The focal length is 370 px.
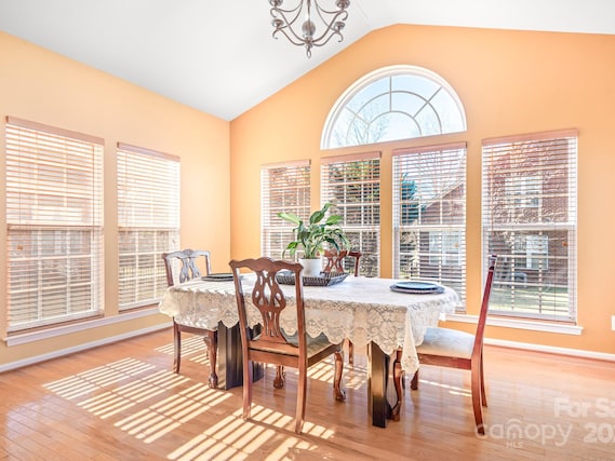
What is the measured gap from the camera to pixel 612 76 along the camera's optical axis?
317 cm

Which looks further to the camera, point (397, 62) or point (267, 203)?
point (267, 203)

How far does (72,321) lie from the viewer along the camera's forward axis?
3.67m

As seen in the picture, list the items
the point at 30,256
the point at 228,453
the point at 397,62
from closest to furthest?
the point at 228,453 → the point at 30,256 → the point at 397,62

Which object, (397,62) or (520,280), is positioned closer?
(520,280)

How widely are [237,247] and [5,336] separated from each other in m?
2.75

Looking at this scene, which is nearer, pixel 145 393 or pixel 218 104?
pixel 145 393

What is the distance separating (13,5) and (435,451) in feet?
14.0

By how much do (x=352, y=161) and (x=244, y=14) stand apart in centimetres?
192

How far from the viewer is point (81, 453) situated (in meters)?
2.02

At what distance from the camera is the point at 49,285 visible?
11.5 ft

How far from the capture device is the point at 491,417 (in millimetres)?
2298

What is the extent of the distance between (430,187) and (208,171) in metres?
2.95

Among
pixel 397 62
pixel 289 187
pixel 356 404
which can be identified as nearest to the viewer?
pixel 356 404

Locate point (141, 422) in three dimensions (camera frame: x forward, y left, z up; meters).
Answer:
(2.34, 1.03, -1.19)

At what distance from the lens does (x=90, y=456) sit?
200cm

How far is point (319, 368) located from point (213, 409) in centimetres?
100

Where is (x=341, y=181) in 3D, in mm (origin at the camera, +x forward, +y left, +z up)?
(4586, -419, 603)

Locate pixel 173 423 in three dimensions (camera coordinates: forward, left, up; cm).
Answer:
(232, 83, -119)

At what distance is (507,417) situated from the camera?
2292 millimetres

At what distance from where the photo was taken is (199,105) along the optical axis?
4.89 meters

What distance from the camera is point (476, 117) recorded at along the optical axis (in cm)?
376

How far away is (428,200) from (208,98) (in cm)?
305
